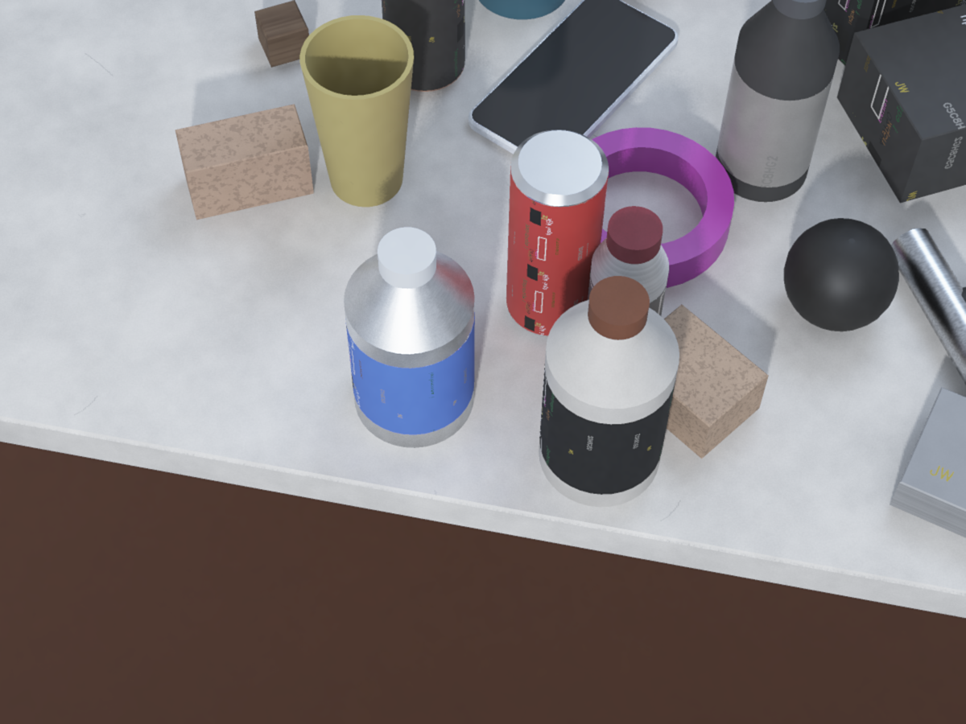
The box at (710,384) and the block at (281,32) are 15 inches apart.
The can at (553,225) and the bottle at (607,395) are 4 inches apart.
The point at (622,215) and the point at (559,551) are 42 inches apart.
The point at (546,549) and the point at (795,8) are 43 inches apart.
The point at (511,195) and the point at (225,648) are 43 inches apart.
